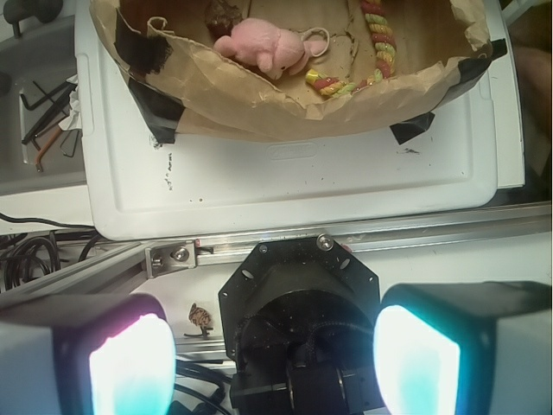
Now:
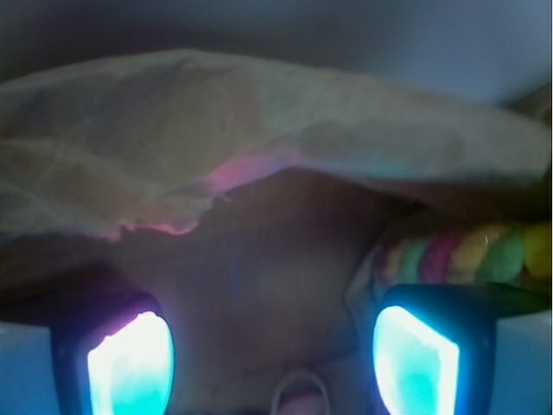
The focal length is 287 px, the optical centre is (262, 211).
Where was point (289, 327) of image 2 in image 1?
[298, 11]
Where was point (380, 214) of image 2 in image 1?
out of view
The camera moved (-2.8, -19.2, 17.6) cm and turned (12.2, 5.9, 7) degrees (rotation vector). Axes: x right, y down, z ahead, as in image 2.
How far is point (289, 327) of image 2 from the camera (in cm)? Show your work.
In image 1: (298, 11)
Lens distortion: too large to triangulate
Depth: about 13.4 cm
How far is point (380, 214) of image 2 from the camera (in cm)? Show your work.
In image 1: out of view, so can't triangulate
Depth: about 14.3 cm
